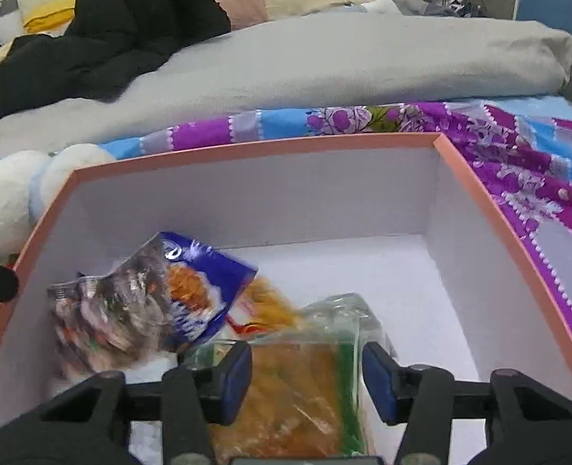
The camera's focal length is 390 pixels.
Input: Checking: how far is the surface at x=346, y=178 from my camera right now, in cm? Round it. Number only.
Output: 34
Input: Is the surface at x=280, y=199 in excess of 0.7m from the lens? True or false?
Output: false
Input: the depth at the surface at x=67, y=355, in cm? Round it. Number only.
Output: 24
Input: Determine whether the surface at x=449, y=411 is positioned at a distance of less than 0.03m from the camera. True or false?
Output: false
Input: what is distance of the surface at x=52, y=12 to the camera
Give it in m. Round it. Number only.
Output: 1.29
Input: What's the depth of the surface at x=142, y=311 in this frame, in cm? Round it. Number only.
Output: 26
